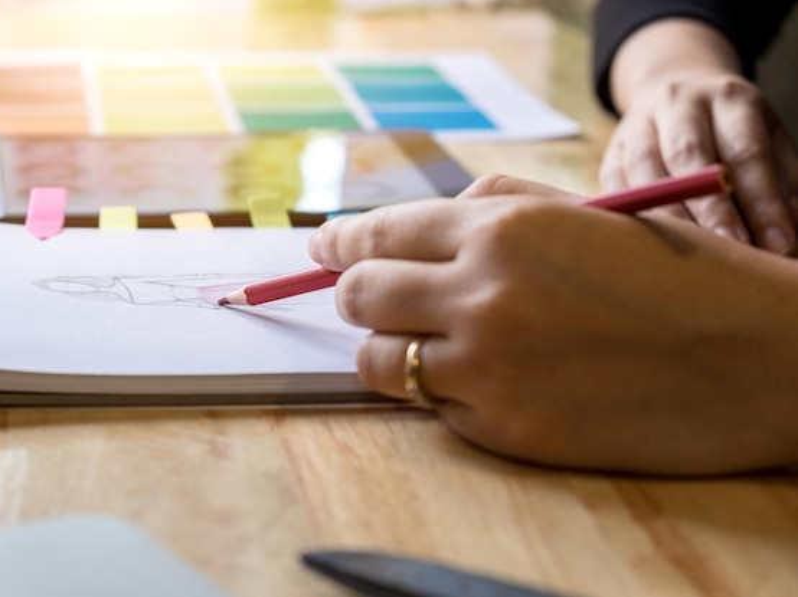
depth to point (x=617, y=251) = 572 mm.
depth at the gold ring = 582 mm.
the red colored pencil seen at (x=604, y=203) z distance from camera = 591 mm.
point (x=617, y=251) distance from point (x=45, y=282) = 197 mm.
